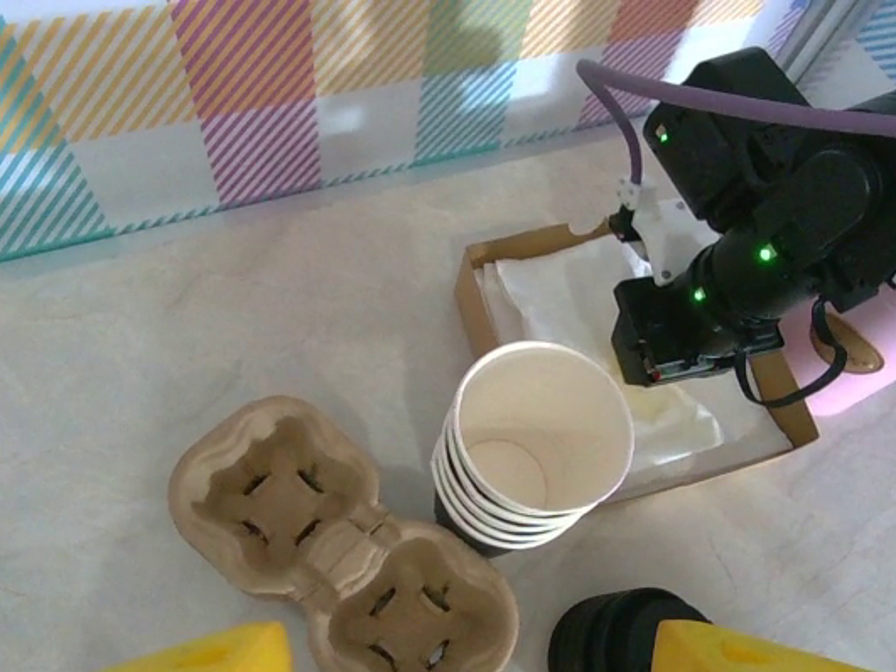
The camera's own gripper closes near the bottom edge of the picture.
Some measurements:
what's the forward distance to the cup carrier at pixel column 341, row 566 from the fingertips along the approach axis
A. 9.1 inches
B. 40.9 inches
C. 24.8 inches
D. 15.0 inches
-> A
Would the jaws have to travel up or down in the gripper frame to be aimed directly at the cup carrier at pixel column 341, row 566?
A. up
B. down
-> B
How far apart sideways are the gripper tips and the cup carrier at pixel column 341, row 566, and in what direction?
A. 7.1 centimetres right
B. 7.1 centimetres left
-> B
